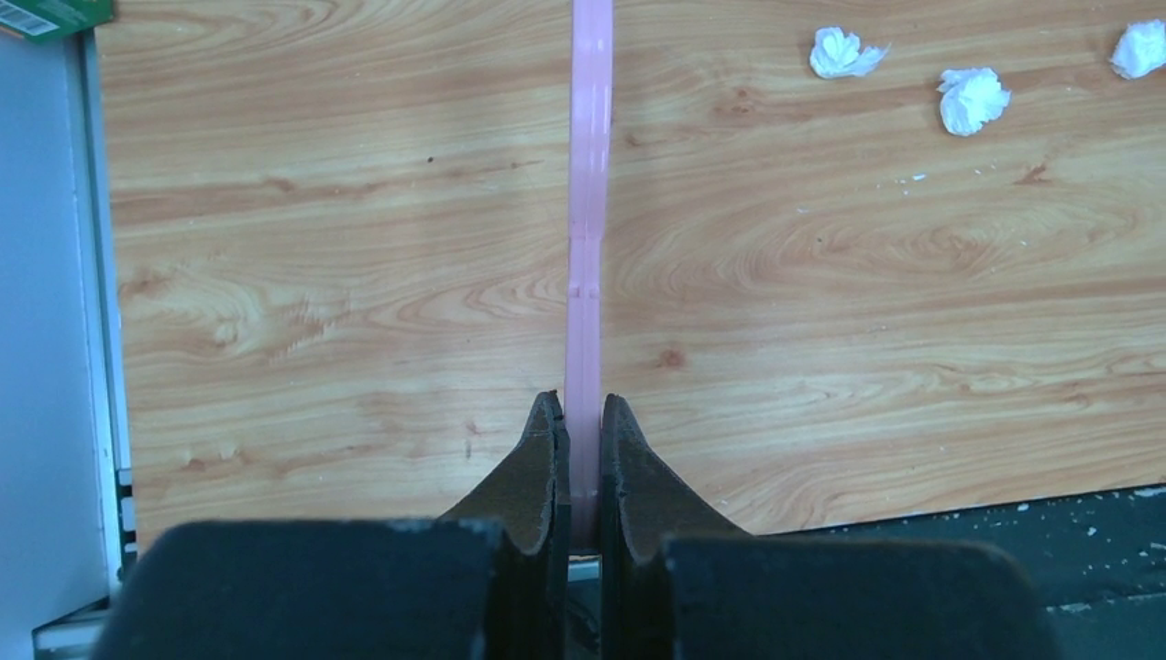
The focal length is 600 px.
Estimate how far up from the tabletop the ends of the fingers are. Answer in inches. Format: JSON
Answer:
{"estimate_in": 8.8}
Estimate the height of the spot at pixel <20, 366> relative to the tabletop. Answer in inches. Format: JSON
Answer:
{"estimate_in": 0.0}
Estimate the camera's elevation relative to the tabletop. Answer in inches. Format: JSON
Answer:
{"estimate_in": 14.7}
